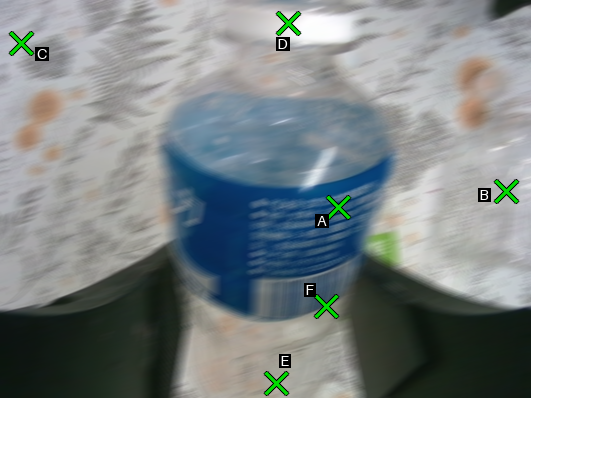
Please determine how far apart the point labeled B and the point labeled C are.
~22.5 in.

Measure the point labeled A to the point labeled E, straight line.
~3.0 in.

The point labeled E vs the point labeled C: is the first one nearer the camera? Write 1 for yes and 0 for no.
1

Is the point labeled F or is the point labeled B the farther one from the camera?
The point labeled B.

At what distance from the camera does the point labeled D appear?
~2.5 in.

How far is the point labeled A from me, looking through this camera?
~2.7 in.

